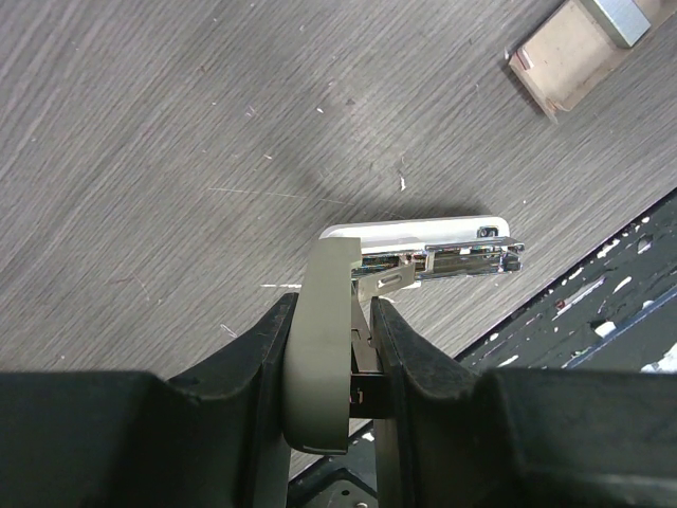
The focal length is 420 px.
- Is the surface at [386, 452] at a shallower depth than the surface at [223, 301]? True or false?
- true
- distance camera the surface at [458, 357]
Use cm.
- The camera is 27.5 cm from the surface at [458, 357].
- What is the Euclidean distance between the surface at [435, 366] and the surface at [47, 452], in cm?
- It's about 6.7 cm.
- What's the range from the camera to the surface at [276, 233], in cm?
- Looks like 22.8 cm.
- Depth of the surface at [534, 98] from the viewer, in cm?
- It's 20.2 cm away.
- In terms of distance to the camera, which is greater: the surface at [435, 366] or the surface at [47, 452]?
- Looks like the surface at [435, 366].
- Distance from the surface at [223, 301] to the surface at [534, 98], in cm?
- 19.7 cm
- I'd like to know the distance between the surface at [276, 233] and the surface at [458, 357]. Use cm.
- roughly 14.6 cm
